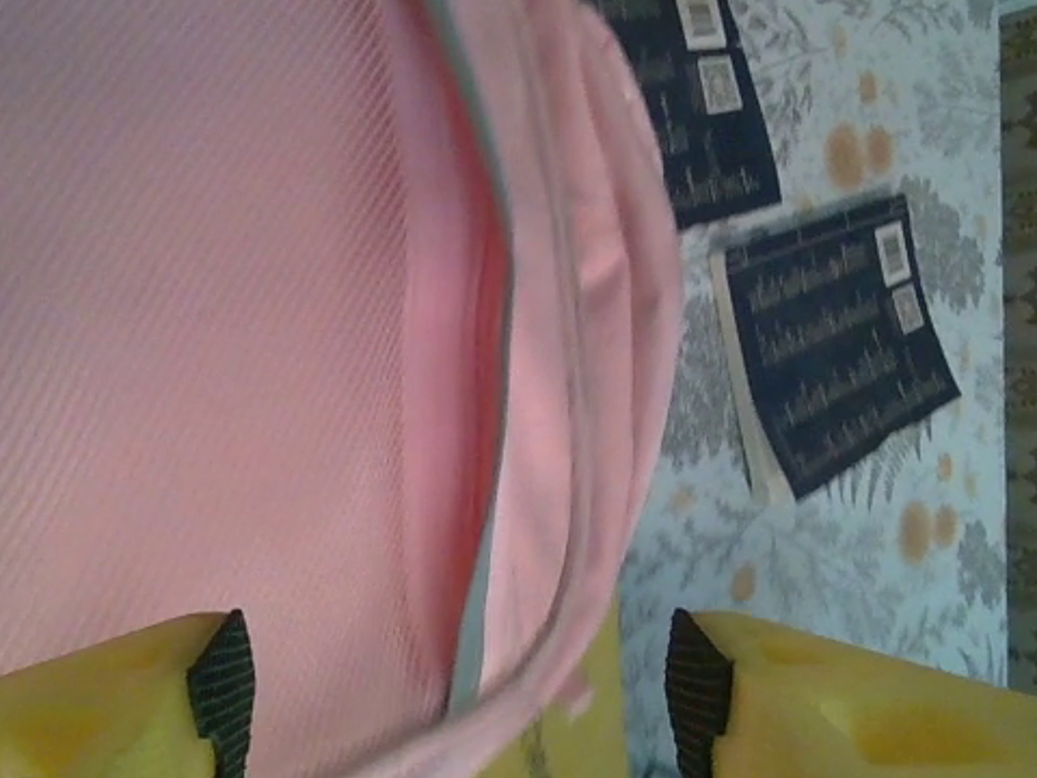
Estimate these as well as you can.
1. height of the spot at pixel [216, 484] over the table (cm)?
~10.0 cm.
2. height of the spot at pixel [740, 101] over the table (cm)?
~1.7 cm.
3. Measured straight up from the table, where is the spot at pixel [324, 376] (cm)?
~10.2 cm.
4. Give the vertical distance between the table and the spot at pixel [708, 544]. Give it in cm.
~0.0 cm.
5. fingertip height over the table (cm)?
~18.7 cm.
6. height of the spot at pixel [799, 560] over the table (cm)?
~0.0 cm.
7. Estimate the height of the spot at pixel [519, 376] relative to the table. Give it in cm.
~11.4 cm.
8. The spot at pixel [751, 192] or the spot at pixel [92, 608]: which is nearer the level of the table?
The spot at pixel [751, 192].
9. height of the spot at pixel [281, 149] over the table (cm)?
~10.0 cm.
